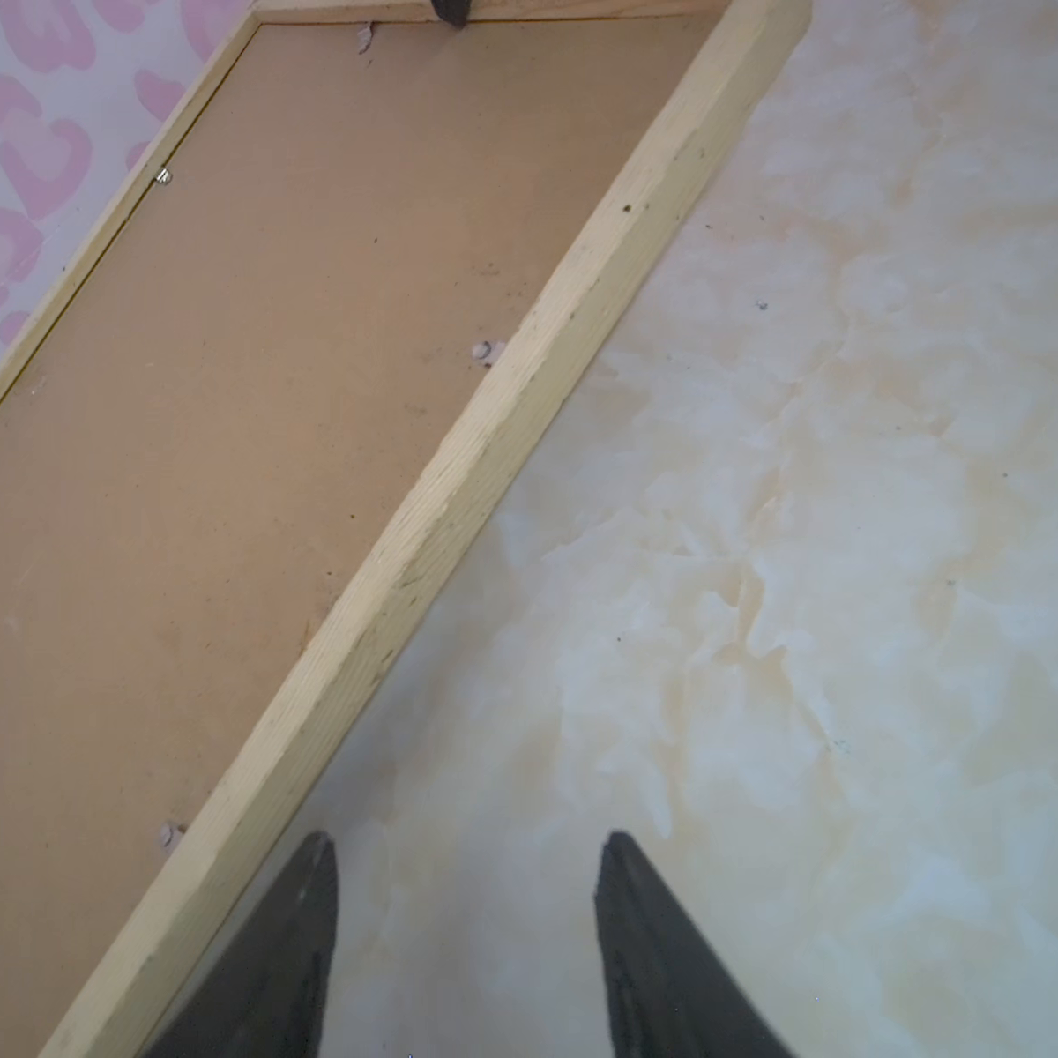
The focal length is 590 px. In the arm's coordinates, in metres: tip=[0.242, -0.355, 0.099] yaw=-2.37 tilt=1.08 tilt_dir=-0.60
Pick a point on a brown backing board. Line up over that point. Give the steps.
Brown backing board: pixel (93, 611)
Going straight down, the gripper lands at: (568, 898)
Gap right in the picture ≈ -0.169 m
Gap up in the picture ≈ 0.093 m
Picture right, in the arm's axes = (cos(yaw), sin(yaw)) = (cos(-2.37), sin(-2.37)) = (-0.717, -0.697)
Picture up, in the arm's axes = (-sin(yaw), cos(yaw)) = (0.697, -0.717)
Move = gap right × picture right + gap up × picture up = -0.169 × (-0.717, -0.697) + 0.093 × (0.697, -0.717) = (0.186, 0.051) m
Goal = tip + move = (0.242, -0.355) + (0.186, 0.051) = (0.428, -0.304) m
Distance to move = √(0.186² + 0.051²) = 0.193 m
Lined up before the move (within 0.02 m)? 0.193 ≥ 0.02, so no
